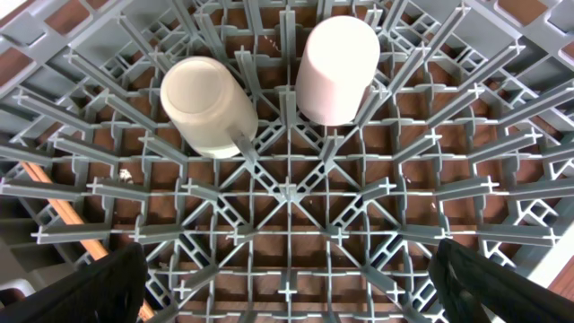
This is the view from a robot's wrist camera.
To line up with the white cup at pixel column 206, row 102, the gripper must shift left.
Along the gripper's pointing direction, the white cup at pixel column 206, row 102 lies ahead of the fingertips by 5.7 in.
The up/down move of the end effector in its own frame that lines it up with the white cup at pixel column 206, row 102 is 0.8 in up.
